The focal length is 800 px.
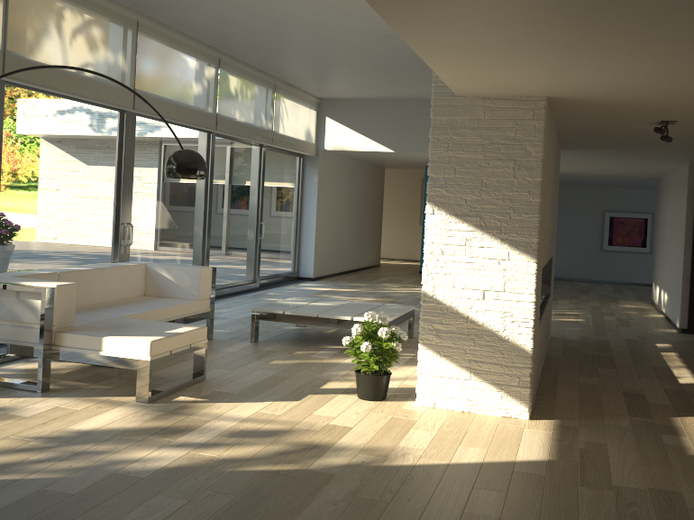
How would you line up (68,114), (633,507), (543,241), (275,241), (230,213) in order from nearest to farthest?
(633,507) → (543,241) → (68,114) → (230,213) → (275,241)

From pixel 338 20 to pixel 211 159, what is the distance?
271cm

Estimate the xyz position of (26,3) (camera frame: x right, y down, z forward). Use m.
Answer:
(-2.53, -2.03, 6.15)

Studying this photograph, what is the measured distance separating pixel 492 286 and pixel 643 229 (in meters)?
12.4

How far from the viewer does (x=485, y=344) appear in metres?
4.96

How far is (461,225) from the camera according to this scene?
16.3 feet

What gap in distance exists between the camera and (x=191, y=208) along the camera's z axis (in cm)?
927

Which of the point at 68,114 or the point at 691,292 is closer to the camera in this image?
the point at 68,114

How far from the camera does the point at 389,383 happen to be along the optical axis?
573 centimetres

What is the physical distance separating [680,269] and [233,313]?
521cm

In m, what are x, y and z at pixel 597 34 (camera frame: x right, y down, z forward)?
(0.99, -0.89, 3.15)

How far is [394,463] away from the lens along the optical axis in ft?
12.9

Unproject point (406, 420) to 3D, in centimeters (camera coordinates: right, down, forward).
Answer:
(35, 94, 474)

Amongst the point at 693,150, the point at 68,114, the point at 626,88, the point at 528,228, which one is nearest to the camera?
the point at 626,88

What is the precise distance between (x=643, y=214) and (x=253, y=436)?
13.7 metres

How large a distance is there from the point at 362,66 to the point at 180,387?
6.03m

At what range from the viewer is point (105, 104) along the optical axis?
729 centimetres

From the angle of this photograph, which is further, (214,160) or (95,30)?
(214,160)

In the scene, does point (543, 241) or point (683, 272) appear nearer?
point (543, 241)

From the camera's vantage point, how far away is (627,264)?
1630 centimetres

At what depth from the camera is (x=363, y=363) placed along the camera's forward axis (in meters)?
5.11

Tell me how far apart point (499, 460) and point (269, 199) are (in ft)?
27.8

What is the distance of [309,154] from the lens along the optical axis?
1293 cm
